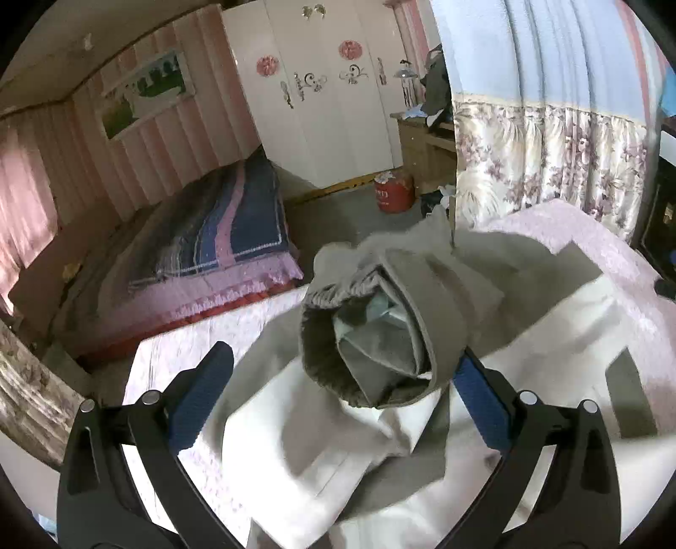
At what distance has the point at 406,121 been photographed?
155.9cm

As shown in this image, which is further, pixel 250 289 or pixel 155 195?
pixel 155 195

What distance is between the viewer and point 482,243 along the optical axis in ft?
1.129

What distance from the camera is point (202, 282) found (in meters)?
1.141

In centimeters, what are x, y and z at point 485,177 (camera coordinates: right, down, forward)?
(29.8, -19.0, 44.5)

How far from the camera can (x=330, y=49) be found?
1.681 m

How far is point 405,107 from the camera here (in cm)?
214.5

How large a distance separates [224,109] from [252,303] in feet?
7.290

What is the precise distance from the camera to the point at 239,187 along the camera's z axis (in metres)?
1.669

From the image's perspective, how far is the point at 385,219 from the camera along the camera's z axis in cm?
192.4

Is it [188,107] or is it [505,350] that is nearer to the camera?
[505,350]

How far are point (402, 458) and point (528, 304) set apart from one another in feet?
0.685

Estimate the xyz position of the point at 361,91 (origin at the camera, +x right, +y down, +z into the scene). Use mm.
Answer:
(215, -1647, 1985)

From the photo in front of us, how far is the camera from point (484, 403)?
69 mm

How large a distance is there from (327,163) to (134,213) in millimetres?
2433

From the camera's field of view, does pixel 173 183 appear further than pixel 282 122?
Yes

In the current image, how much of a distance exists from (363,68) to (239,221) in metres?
1.873
